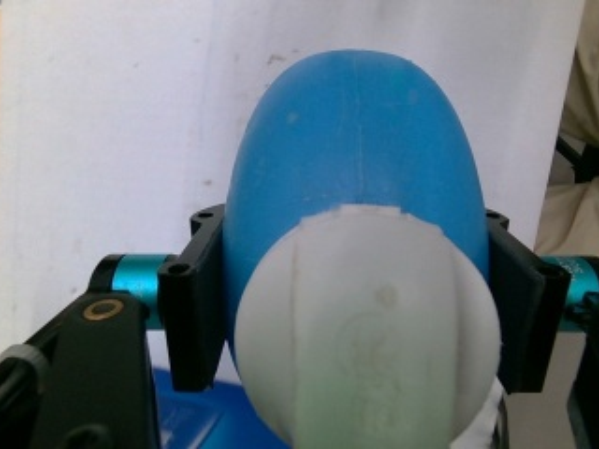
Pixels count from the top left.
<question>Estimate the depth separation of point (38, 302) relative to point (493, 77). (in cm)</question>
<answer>7.7 centimetres</answer>
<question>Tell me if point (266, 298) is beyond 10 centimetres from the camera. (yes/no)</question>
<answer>No</answer>
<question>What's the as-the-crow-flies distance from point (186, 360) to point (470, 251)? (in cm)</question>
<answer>6.1 centimetres</answer>
